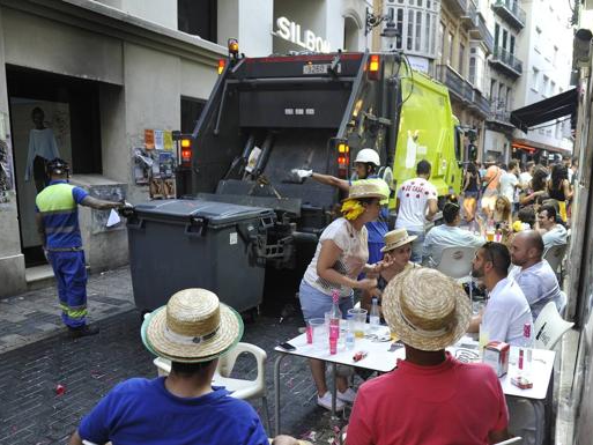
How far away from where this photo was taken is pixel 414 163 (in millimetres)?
7395

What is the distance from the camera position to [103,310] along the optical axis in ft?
19.2

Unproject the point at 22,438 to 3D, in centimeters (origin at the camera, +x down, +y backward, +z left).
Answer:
(137, -337, 173)

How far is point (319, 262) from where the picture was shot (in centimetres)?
359

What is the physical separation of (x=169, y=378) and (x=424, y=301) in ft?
2.98

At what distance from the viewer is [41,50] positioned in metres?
6.58

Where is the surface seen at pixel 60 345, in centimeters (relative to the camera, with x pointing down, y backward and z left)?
(112, -488, 216)

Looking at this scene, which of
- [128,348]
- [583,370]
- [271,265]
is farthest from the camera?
[271,265]

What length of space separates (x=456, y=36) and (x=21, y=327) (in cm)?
2798

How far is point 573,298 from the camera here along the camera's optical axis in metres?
5.36

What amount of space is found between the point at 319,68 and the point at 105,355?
3926 mm

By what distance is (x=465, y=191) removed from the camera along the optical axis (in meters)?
11.4

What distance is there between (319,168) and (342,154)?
992mm

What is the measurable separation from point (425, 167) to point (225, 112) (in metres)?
2.56

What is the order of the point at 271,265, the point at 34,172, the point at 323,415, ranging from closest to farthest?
the point at 323,415 → the point at 271,265 → the point at 34,172

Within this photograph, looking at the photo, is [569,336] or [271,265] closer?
[569,336]

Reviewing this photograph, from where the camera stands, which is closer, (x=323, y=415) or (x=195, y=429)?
(x=195, y=429)

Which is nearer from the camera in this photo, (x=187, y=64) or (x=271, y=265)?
(x=271, y=265)

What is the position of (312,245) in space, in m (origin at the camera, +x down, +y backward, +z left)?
(0.25, -5.67, -0.17)

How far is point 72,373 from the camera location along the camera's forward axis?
4.28 m

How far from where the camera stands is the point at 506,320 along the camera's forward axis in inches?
121

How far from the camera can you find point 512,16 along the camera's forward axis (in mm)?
36167

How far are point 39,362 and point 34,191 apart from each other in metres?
3.73
